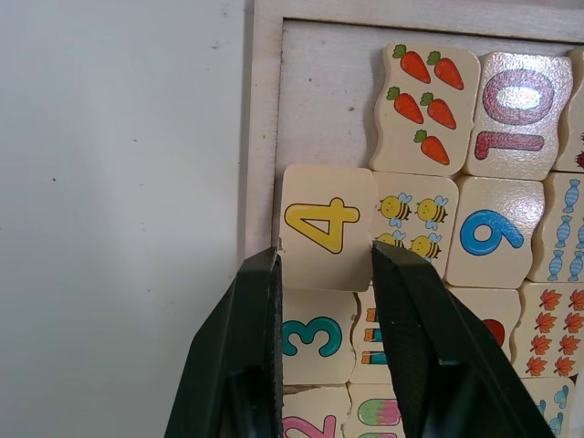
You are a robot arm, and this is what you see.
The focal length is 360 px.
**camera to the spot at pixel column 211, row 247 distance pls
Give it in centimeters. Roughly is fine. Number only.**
11

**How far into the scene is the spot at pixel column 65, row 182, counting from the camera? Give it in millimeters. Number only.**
106

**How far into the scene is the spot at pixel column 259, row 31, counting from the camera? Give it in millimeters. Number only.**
99

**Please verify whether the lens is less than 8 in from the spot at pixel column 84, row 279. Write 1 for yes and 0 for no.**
1

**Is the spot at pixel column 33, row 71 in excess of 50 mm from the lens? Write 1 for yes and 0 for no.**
1

